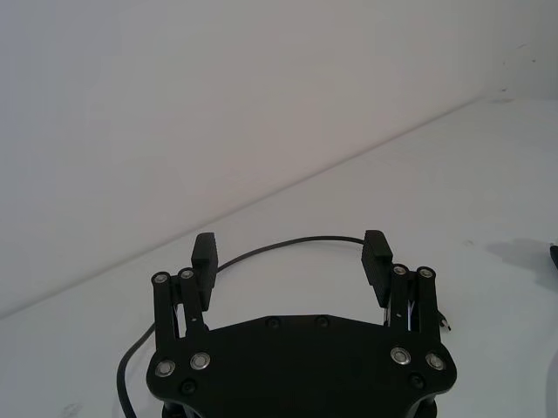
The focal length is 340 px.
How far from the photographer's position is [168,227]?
1.550ft

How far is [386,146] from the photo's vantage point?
584 mm

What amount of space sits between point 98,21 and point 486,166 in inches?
20.49

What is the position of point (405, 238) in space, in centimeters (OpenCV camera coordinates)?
(13.6, 3.0, 36.5)

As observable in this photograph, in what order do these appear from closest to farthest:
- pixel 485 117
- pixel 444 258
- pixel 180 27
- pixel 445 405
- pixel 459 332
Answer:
pixel 445 405
pixel 459 332
pixel 444 258
pixel 180 27
pixel 485 117

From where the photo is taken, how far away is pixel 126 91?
0.391m

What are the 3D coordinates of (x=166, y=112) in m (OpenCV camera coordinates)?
(-0.138, -0.120, 0.421)

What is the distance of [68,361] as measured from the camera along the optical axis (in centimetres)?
33.7

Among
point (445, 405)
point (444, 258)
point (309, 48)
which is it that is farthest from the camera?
point (309, 48)

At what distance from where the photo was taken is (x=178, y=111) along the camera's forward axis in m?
0.428

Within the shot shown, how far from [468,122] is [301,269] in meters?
0.486

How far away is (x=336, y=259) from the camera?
365mm

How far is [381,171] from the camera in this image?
0.509 metres

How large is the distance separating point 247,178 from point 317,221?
0.141 metres

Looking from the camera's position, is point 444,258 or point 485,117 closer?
point 444,258

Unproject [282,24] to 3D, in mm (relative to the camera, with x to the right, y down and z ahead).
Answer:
(5, -251, 460)

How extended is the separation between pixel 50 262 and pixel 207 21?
1.141ft

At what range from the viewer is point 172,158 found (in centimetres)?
44.3

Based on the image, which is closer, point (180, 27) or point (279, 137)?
point (180, 27)

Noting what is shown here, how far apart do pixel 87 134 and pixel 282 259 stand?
26.2 centimetres

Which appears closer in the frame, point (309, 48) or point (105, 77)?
point (105, 77)

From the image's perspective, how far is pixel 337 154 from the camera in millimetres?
586

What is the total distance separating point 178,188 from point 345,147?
29.2 centimetres
